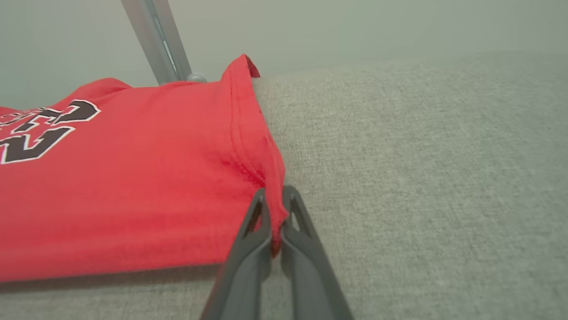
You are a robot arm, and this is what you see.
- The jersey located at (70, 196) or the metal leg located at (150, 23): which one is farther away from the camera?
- The metal leg
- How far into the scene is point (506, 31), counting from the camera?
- 52.4 centimeters
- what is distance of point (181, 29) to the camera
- 50.2 centimeters
